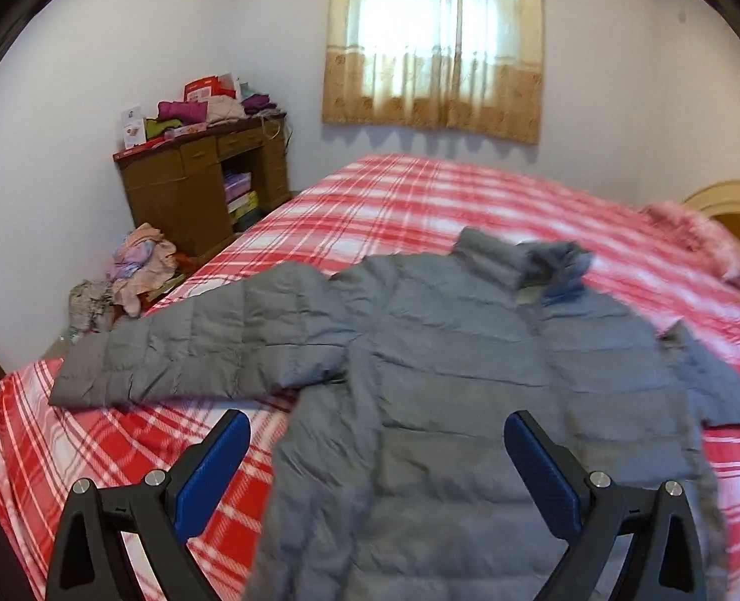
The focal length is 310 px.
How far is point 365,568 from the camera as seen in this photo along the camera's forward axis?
13.4cm

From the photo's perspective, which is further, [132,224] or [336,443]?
[132,224]

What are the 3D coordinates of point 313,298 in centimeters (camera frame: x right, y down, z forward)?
(-5.8, -0.2, 30.8)

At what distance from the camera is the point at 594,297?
33.2cm

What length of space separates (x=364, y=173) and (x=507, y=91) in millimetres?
1383

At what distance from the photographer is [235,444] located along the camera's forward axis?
94 mm

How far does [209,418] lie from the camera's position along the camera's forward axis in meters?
0.227

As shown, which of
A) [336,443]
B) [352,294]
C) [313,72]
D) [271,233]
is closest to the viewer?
[336,443]

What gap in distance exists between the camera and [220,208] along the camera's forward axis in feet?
5.134

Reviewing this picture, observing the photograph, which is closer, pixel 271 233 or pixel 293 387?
pixel 293 387

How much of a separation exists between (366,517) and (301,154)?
7.994 ft

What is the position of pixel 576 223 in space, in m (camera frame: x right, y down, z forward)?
(0.546, -0.215, 0.661)

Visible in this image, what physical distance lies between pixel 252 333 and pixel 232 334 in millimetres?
25

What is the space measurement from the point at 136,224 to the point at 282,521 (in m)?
2.019

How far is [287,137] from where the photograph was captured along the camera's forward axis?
2085 mm

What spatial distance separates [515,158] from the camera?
1739 mm

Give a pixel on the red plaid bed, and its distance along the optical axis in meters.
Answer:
[383,198], 0.685 meters

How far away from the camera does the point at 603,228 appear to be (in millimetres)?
662
